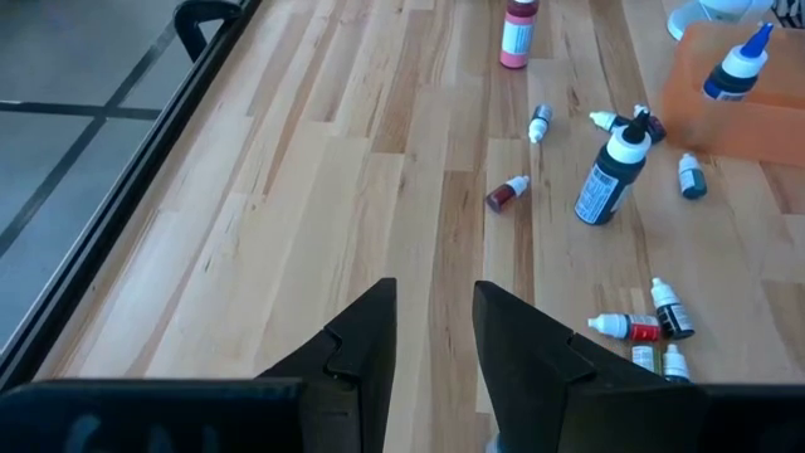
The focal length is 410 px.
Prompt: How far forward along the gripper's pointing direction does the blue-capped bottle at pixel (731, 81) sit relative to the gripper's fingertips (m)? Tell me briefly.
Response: 0.275 metres along the approach axis.

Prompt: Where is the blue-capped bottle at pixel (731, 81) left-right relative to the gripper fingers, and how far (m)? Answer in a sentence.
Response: It comes to 0.270 metres to the right.

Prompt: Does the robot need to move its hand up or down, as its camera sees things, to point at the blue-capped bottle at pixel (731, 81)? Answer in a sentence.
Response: Camera frame says up.

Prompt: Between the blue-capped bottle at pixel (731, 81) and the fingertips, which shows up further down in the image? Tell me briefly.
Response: In the image, the fingertips appear further down.

